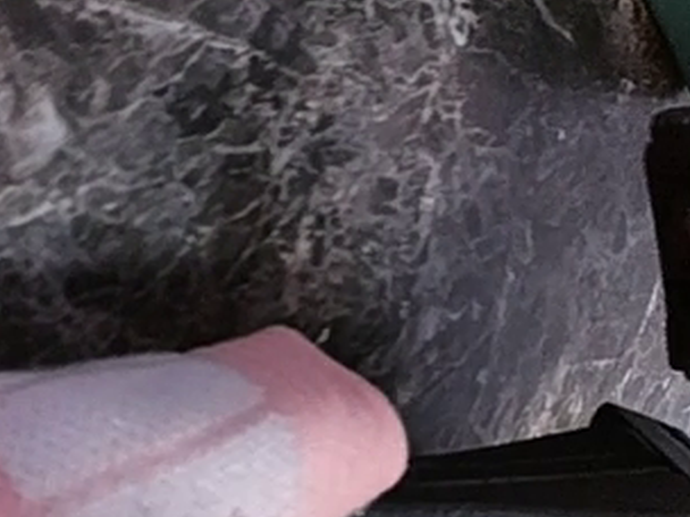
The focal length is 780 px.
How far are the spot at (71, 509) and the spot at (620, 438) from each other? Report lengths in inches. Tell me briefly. 5.0 inches
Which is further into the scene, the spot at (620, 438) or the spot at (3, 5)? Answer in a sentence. The spot at (620, 438) is further away.
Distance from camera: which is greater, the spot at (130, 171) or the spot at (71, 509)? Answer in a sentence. The spot at (130, 171) sits farther back.
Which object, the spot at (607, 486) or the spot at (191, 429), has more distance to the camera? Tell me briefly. Looks like the spot at (607, 486).
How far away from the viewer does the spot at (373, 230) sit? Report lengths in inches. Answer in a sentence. It's 6.1 inches away.
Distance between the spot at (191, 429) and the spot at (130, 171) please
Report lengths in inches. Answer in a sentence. The distance is about 1.5 inches.
